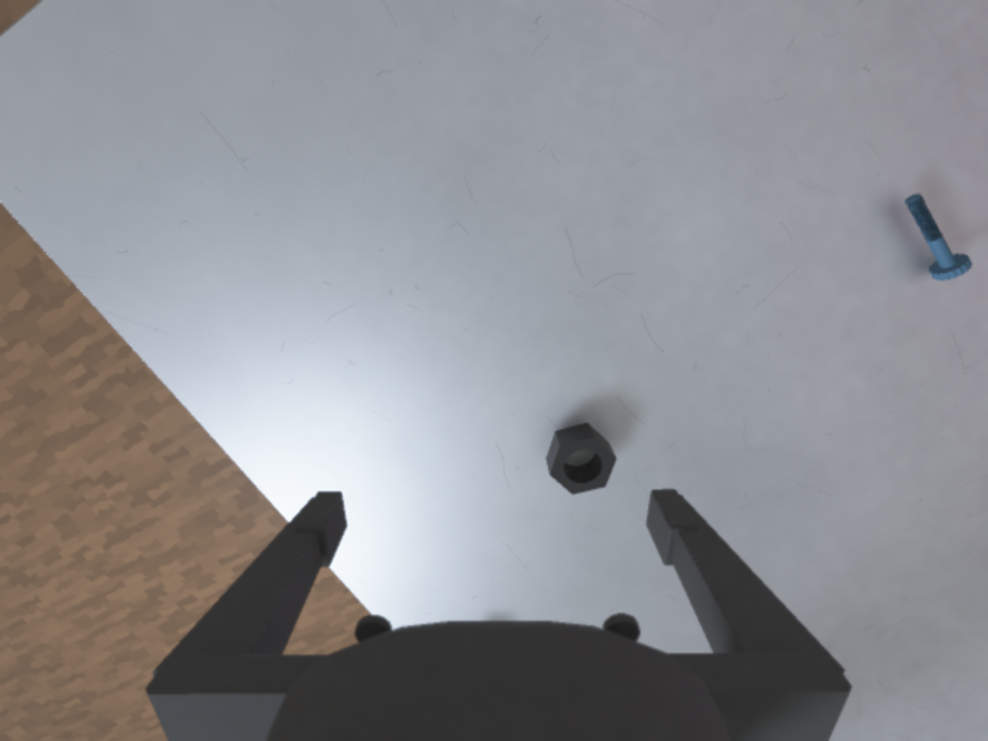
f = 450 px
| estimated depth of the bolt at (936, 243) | 211 millimetres |
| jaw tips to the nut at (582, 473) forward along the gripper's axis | 118 millimetres |
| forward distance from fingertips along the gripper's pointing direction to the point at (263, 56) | 129 millimetres |
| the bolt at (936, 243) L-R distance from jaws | 205 millimetres right |
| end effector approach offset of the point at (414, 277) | 127 millimetres |
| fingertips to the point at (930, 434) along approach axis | 129 millimetres |
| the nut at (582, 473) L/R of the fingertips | right |
